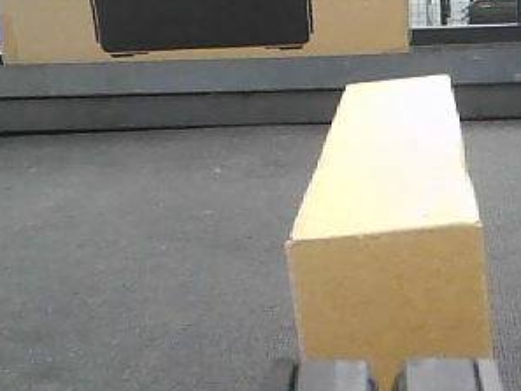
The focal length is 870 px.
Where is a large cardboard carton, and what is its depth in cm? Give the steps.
Pixel: (386, 262)
Opposite edges: (288, 251), (481, 232)
Span in pixels = sqrt((481 - 288)^2 + (251 - 232)^2) = 194 px
Real span: about 4.0 cm
Depth = focal length * real span / span in pixels = 870 * 4.0 / 194 = 17.9 cm
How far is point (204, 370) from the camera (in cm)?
47.6
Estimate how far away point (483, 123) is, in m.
0.967
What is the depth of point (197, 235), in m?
0.680
